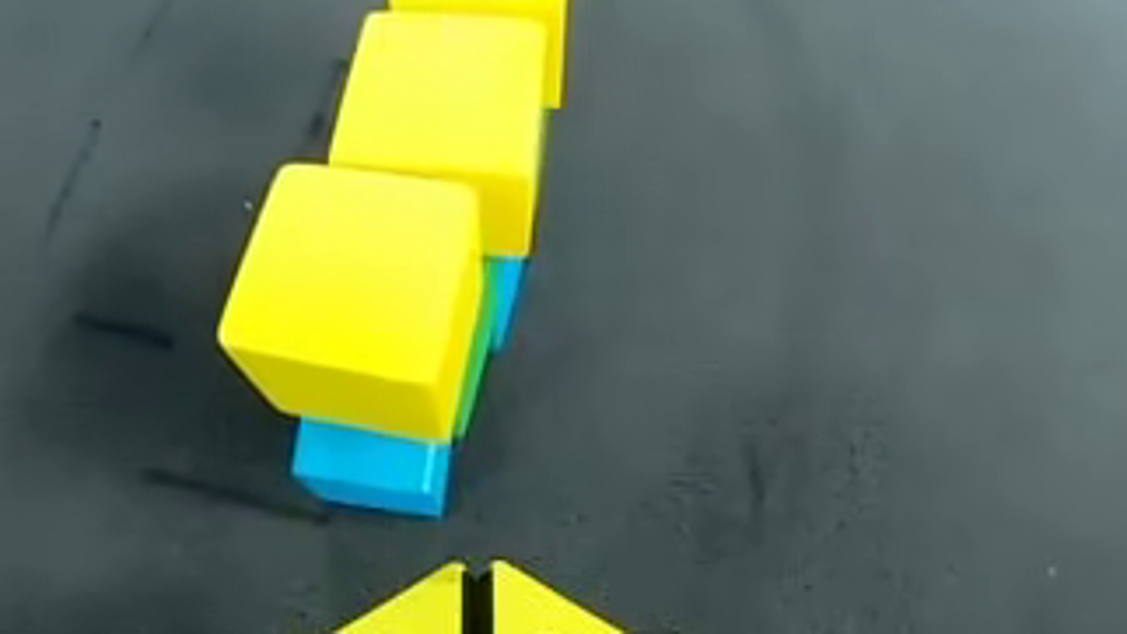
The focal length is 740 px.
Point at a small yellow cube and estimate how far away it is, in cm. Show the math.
Position in the image: (446, 85)
Edges: (339, 124), (541, 139)
Apparent size = √((541 - 339)² + (139 - 124)²) = 203 px
Real size ≈ 3.1 cm
Depth = focal length × real size / apparent size = 740 × 3.1 / 203 = 11.3 cm
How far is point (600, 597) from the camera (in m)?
0.16
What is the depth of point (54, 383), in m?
0.19
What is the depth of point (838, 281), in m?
0.19
